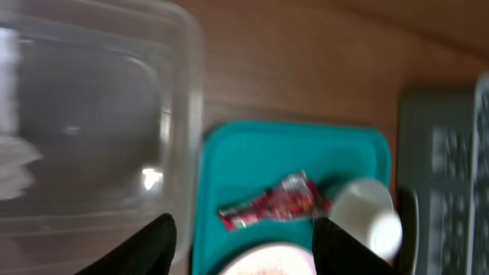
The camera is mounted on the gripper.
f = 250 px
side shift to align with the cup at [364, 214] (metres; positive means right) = 0.144
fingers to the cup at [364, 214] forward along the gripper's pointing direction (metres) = 0.159
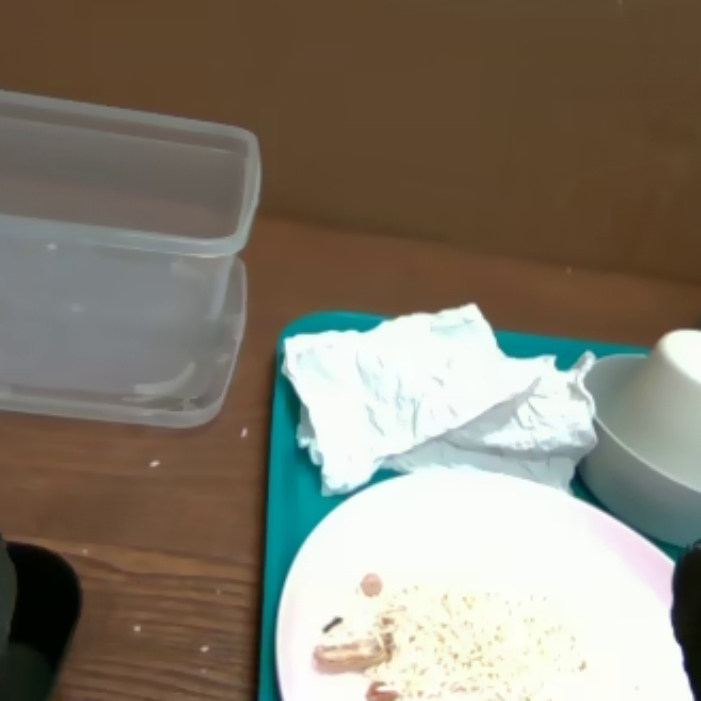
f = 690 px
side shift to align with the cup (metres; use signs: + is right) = 0.159
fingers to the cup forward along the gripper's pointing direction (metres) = 0.201
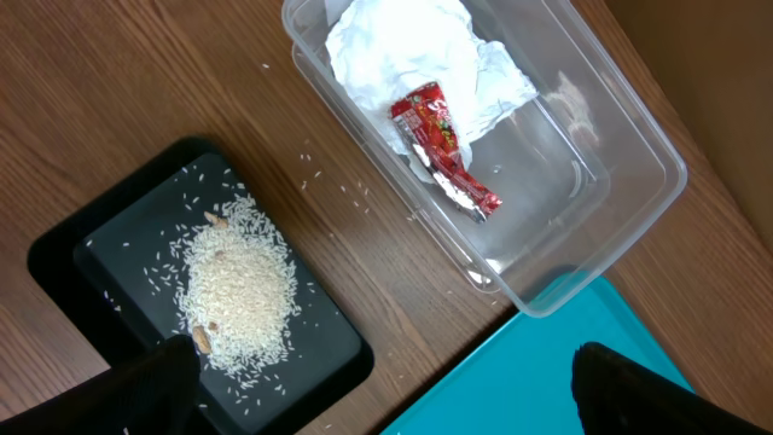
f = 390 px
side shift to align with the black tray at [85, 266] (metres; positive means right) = -0.283
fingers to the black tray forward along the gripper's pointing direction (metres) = 0.234
